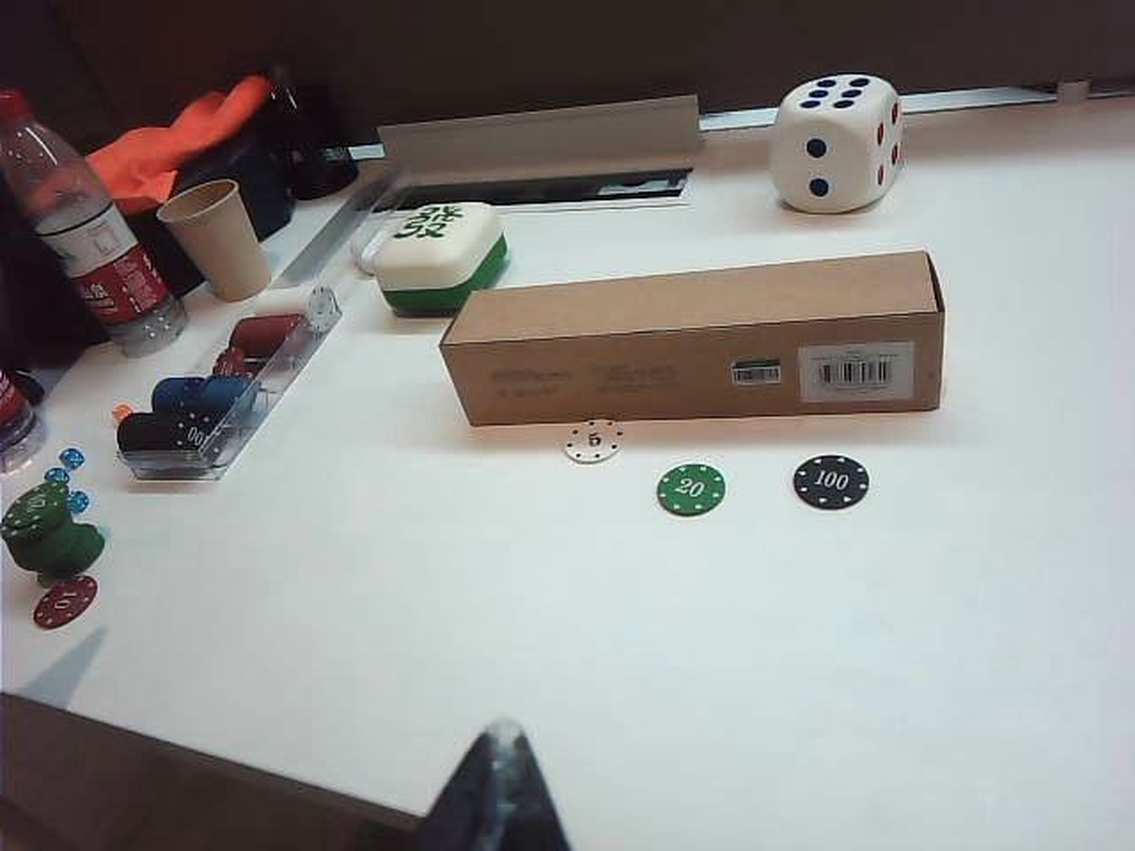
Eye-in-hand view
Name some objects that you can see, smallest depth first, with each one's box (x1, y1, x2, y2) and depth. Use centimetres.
1. black poker chip: [793, 454, 869, 509]; 43.8 cm
2. brown cardboard box: [440, 252, 945, 426]; 43.9 cm
3. green poker chip: [656, 463, 725, 516]; 45.7 cm
4. green poker chip: [0, 480, 69, 543]; 49.4 cm
5. red poker chip: [34, 574, 98, 629]; 50.3 cm
6. white poker chip: [564, 420, 624, 465]; 50.6 cm
7. large white die: [770, 74, 903, 213]; 60.8 cm
8. plastic bottle: [0, 372, 44, 475]; 63.9 cm
9. plastic bottle: [0, 89, 186, 356]; 65.1 cm
10. paper cup: [156, 179, 271, 301]; 72.4 cm
11. orange glove: [87, 74, 271, 215]; 80.7 cm
12. clear plastic tray: [119, 176, 408, 480]; 88.3 cm

